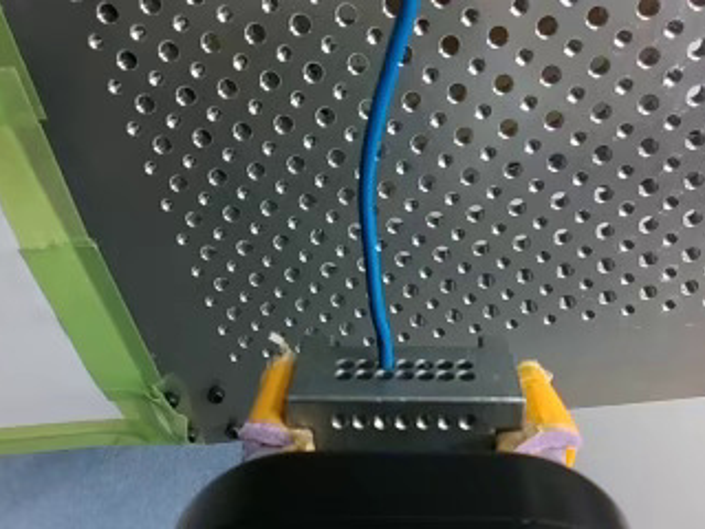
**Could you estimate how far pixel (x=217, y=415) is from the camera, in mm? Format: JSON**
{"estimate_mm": 418}

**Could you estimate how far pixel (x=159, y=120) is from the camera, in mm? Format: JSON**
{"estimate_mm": 316}

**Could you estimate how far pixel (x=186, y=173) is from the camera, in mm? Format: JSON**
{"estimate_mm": 329}

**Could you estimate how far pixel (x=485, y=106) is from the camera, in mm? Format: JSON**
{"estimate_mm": 295}

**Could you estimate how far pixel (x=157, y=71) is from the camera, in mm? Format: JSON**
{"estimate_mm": 305}

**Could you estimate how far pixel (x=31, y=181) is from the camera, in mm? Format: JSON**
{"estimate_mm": 344}

